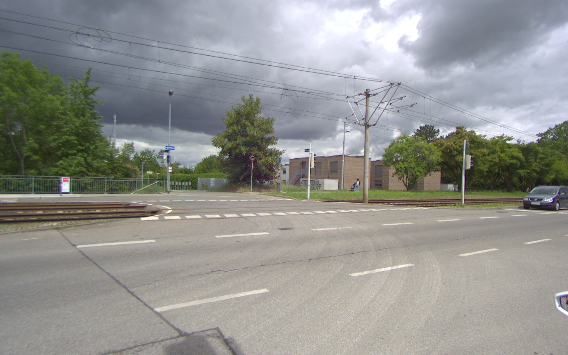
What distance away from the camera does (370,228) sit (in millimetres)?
9054

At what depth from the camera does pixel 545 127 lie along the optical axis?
7598cm

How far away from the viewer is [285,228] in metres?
8.68

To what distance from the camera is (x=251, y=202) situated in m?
15.1

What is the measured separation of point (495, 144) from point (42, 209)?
48.2 metres

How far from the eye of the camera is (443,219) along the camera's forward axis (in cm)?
1149

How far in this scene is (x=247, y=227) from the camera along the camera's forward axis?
859 centimetres

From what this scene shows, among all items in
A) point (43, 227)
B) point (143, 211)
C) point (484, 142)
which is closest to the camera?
point (43, 227)

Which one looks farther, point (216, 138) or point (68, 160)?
point (216, 138)

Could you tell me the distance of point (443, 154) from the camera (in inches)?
1439

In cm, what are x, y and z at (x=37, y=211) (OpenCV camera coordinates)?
(-863, 105, 1012)

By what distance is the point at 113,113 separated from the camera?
33891 mm

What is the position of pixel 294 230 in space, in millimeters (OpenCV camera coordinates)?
(239, 1421, 8391)

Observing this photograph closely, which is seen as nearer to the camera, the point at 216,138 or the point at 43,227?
the point at 43,227

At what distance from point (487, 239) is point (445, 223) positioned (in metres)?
2.86

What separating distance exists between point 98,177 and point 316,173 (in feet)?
122

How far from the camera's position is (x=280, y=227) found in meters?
9.18

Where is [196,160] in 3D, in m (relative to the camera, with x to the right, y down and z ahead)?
(-22.65, -4.68, 73.90)

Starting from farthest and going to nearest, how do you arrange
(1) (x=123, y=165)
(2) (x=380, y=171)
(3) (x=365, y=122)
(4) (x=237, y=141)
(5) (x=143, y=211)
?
(2) (x=380, y=171) > (4) (x=237, y=141) > (1) (x=123, y=165) > (3) (x=365, y=122) > (5) (x=143, y=211)

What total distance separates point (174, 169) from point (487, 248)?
56.5m

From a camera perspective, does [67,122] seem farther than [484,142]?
No

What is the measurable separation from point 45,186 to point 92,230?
66.1ft

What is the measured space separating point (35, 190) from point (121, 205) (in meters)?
14.3
